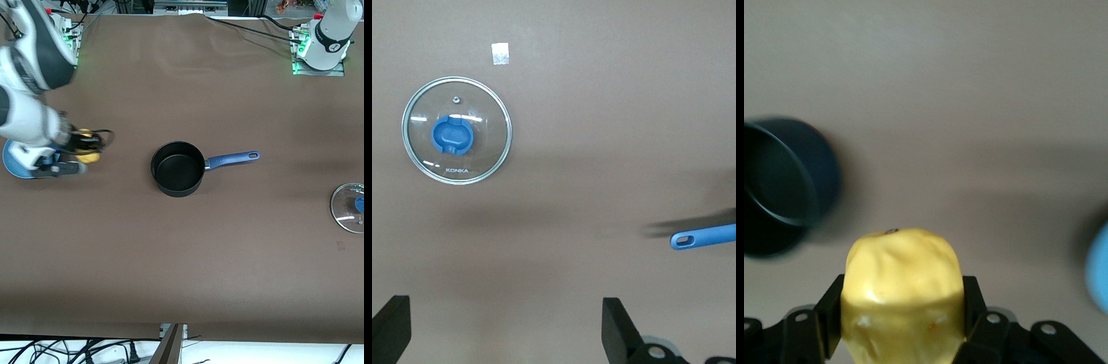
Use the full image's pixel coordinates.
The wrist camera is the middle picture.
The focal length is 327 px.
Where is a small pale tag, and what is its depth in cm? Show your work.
Location: (501, 55)
Edges: (499, 43), (501, 64)
Size in the image = √((501 − 499)² + (64 − 43)²) = 21 px
True size ≈ 3.1 cm
Depth = focal length × true size ÷ size in the image = 327 × 3.1 ÷ 21 = 48.3 cm
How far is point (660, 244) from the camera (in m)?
0.598
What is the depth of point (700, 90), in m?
0.532
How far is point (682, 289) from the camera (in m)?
0.626
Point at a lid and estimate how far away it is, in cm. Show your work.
Location: (456, 140)
Edges: (402, 130), (510, 130)
Size in the image = 510 − 402 = 108 px
True size ≈ 17.1 cm
Depth = focal length × true size ÷ size in the image = 327 × 17.1 ÷ 108 = 51.8 cm
